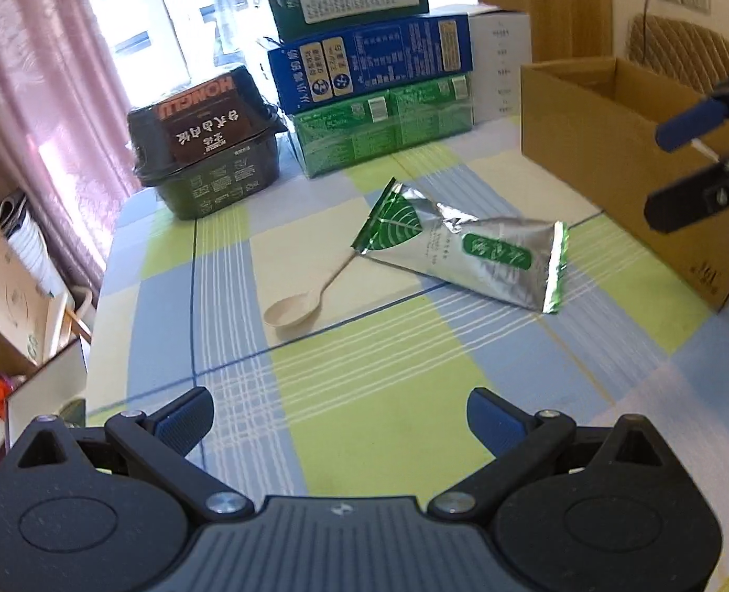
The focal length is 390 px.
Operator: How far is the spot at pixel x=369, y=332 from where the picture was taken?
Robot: 32 centimetres
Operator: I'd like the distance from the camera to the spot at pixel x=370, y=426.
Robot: 26 centimetres
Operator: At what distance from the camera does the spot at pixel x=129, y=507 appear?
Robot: 5 centimetres
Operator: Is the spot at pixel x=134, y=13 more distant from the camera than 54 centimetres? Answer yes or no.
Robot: yes
